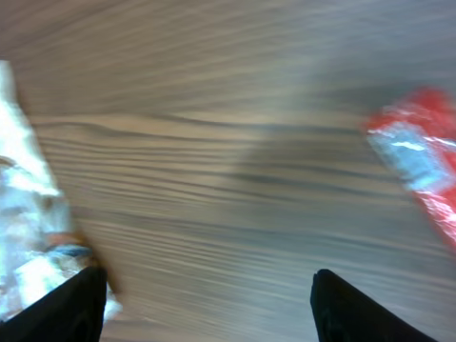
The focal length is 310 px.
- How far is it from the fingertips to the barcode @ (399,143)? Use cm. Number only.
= 11.9
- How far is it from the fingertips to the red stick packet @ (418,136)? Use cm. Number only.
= 12.4
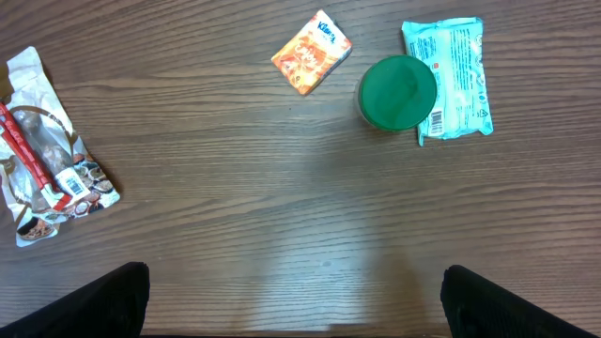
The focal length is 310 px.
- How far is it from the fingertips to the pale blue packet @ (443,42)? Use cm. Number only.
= 29.8
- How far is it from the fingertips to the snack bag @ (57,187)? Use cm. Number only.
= 42.2
